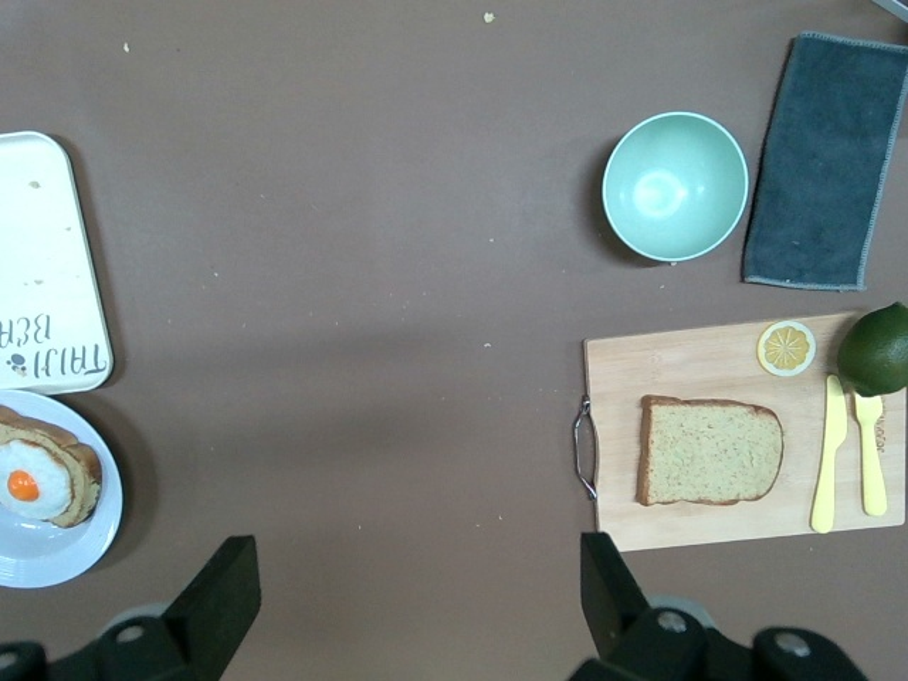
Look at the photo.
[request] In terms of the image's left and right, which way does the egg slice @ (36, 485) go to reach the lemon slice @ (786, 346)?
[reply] Right
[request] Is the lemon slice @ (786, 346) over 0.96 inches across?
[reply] Yes
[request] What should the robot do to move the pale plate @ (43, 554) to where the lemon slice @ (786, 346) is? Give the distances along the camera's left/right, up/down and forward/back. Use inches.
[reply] Right 31.2 inches, then up 8.9 inches, then back 1.2 inches
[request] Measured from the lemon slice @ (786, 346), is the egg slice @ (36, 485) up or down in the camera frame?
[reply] Down
